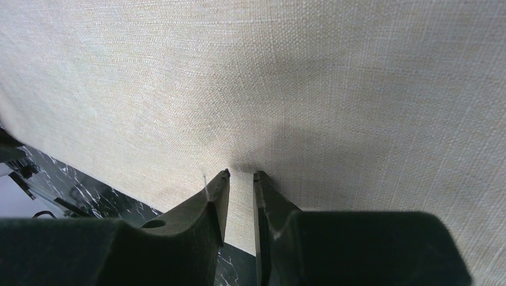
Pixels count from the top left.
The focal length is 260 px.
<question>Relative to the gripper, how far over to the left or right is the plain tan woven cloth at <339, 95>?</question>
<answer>Maybe 4.0 centimetres to the right.</answer>
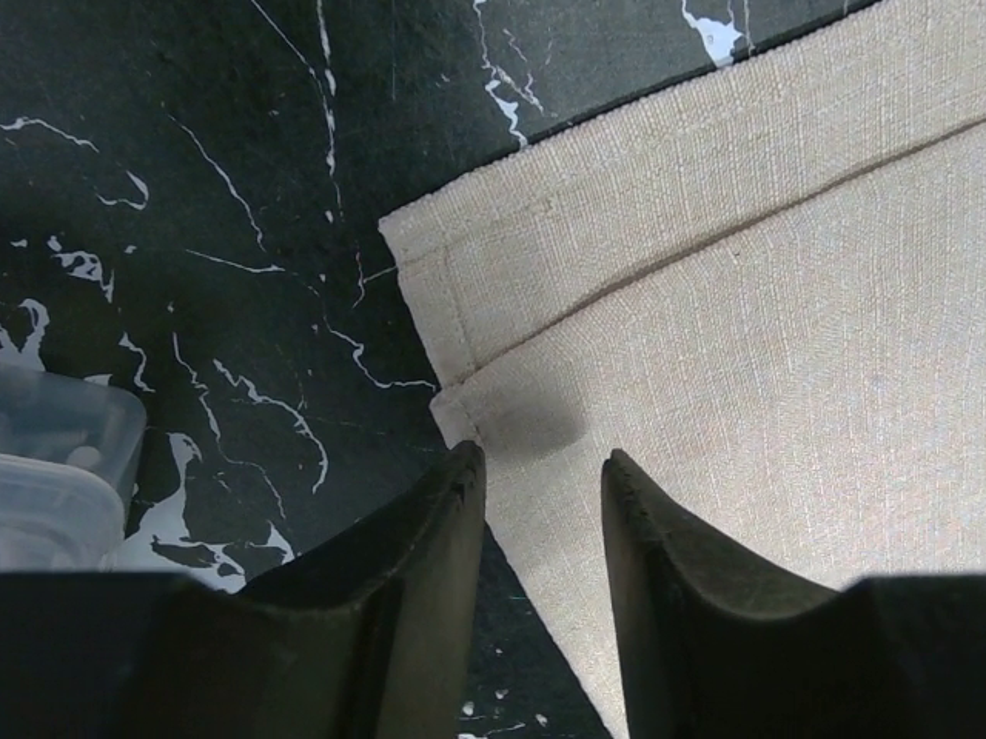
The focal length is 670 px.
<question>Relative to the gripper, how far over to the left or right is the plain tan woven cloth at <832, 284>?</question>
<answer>Maybe 7.0 centimetres to the right.</answer>
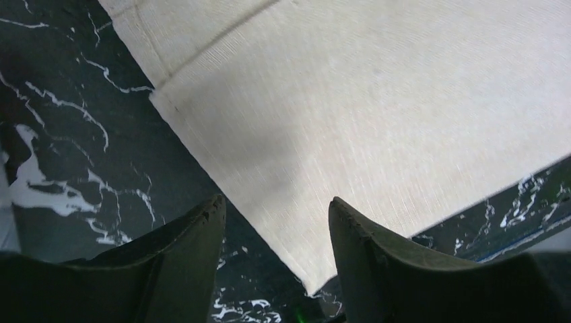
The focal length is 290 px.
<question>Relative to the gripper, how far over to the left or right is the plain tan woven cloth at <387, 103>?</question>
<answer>Maybe 6.8 centimetres to the right.</answer>
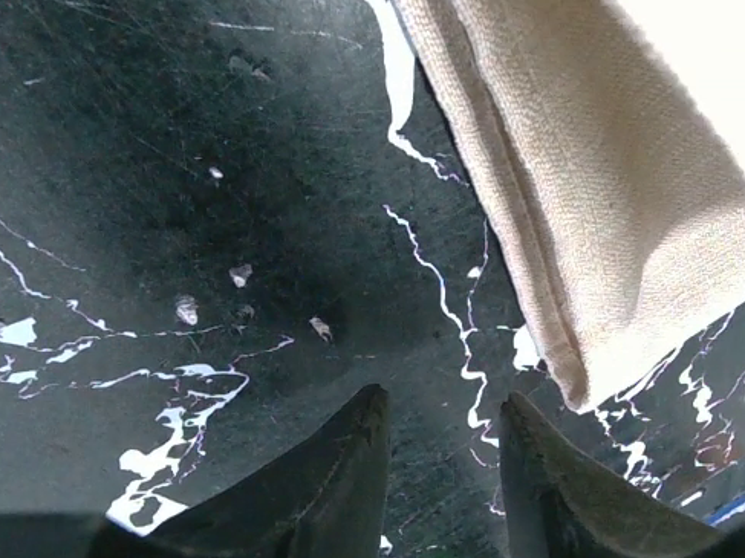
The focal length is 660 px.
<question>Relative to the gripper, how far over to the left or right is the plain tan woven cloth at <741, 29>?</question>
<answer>Maybe 5.8 centimetres to the right.</answer>
